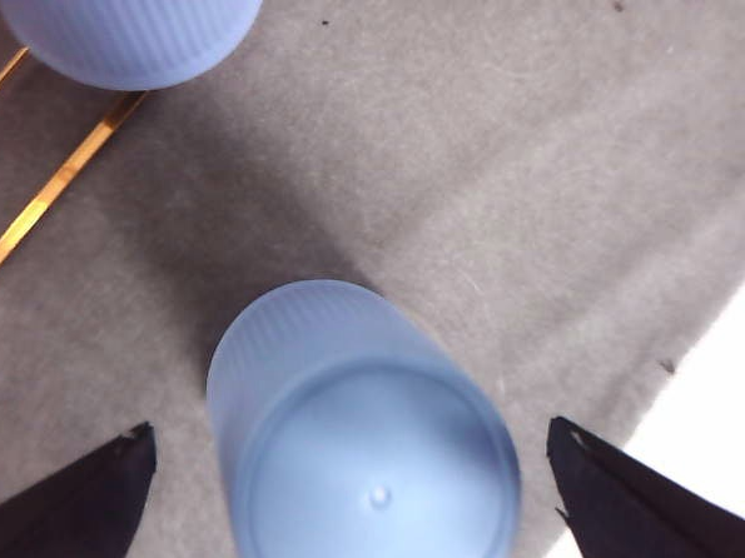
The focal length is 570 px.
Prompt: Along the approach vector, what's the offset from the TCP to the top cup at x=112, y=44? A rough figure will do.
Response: 69 mm

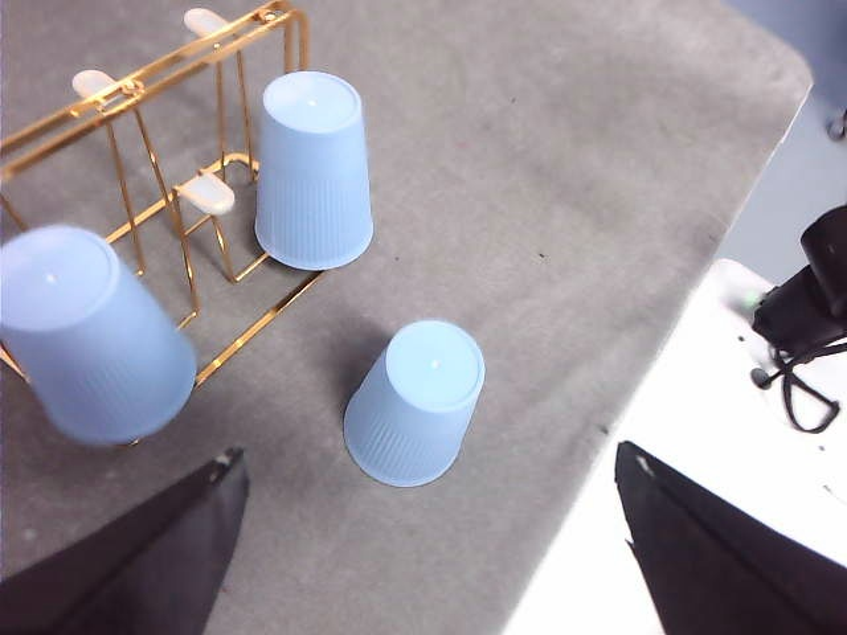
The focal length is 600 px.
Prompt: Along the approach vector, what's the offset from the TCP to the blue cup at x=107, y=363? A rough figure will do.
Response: 157 mm

